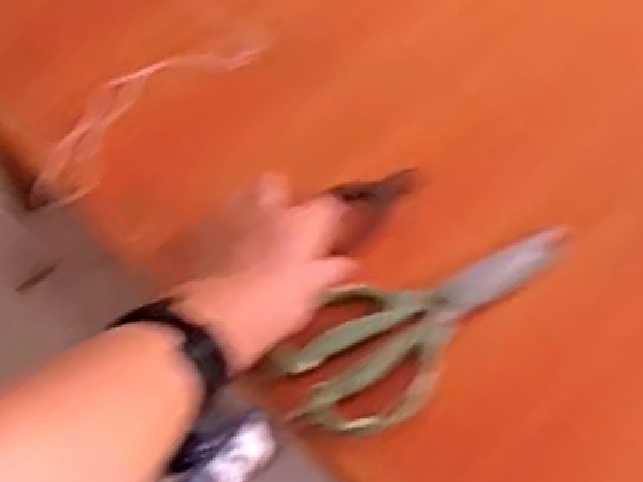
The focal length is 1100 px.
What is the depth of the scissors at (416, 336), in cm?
69.5
